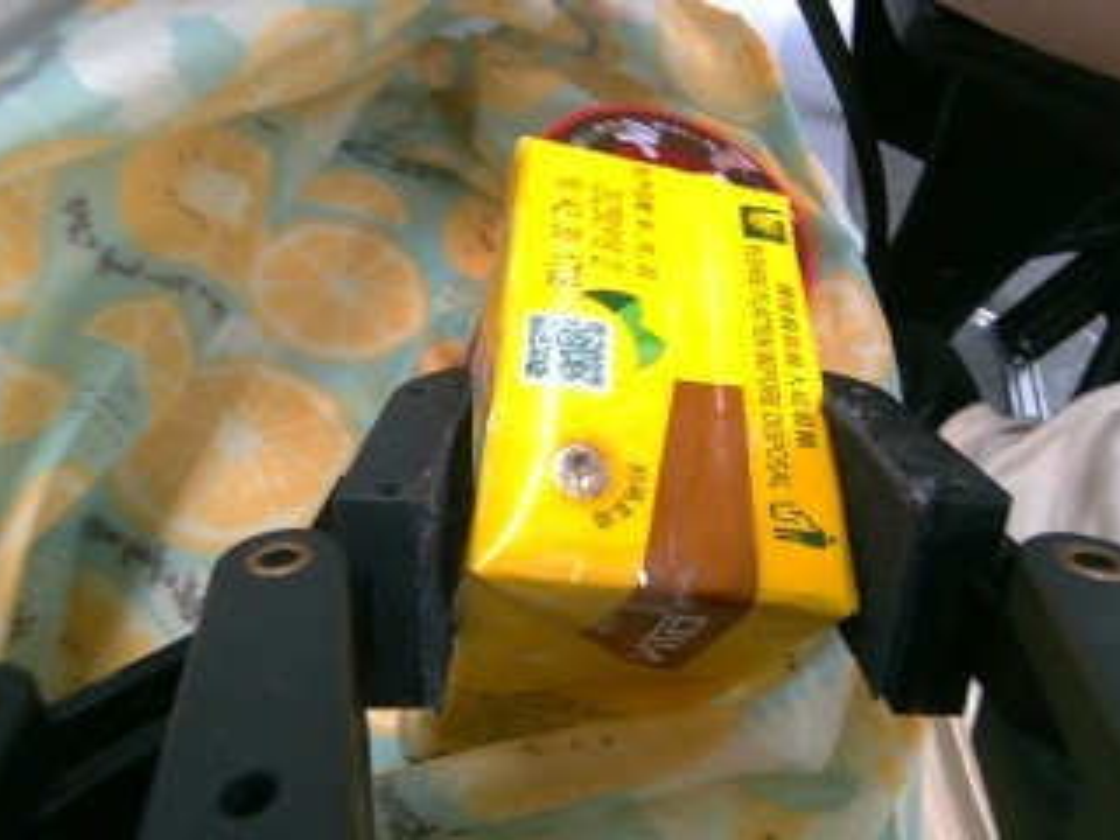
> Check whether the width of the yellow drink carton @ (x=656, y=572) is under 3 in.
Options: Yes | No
Yes
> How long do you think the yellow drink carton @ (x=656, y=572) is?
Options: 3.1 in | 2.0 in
3.1 in
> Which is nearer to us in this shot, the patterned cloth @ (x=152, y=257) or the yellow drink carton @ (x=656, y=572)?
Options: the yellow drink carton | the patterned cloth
the yellow drink carton
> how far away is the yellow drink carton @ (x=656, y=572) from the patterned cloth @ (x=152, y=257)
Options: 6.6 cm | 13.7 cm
13.7 cm
